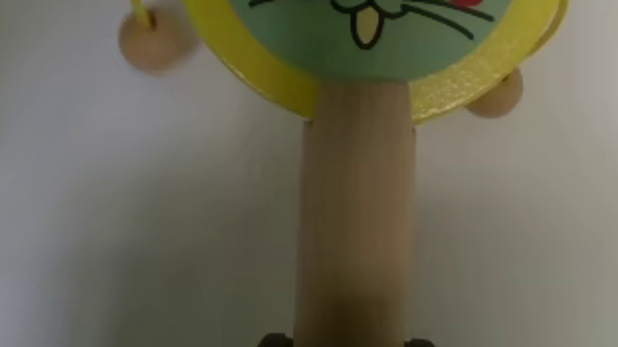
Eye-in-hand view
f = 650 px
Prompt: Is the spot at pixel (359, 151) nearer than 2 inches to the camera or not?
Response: nope

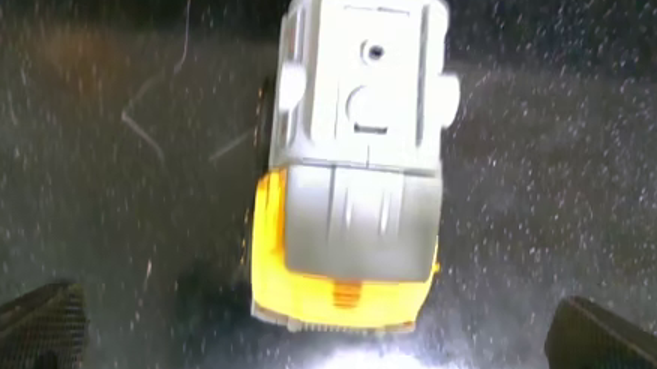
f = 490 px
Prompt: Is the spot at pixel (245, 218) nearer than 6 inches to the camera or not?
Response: nope

